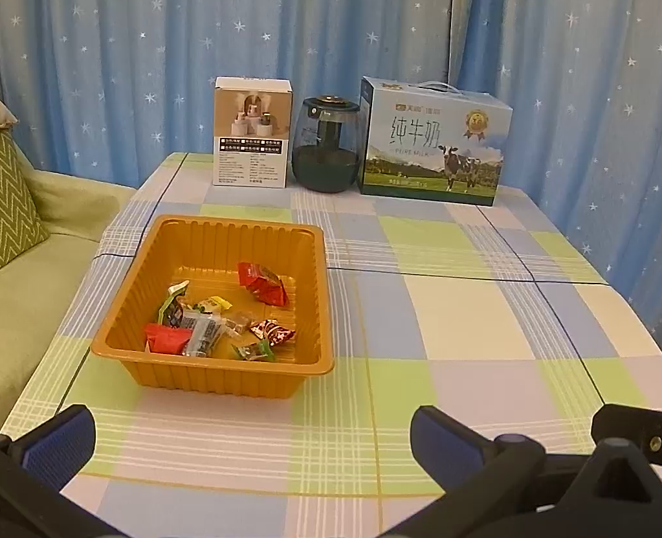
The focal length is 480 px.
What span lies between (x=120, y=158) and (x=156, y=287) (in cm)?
98.0

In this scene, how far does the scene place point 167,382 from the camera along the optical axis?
42.7 centimetres

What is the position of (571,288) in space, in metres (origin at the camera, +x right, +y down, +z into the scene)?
(0.387, 0.026, 0.707)

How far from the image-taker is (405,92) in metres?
0.811

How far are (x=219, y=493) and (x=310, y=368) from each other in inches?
5.08

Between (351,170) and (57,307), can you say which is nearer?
(351,170)

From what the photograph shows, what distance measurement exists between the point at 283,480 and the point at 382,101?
65.6 centimetres

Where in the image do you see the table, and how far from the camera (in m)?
(460,335), 0.575 m

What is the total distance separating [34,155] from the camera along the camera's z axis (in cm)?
136.1

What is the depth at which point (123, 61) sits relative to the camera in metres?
1.174

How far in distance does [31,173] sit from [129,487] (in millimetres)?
1267

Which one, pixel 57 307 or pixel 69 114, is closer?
pixel 57 307

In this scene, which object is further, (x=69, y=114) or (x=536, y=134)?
(x=69, y=114)

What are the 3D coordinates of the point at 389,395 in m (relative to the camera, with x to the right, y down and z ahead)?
(0.061, 0.126, 0.477)

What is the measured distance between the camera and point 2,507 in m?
0.060

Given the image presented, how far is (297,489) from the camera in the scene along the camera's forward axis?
1.214ft

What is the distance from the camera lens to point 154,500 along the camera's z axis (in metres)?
0.337

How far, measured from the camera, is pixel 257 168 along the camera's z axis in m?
0.852
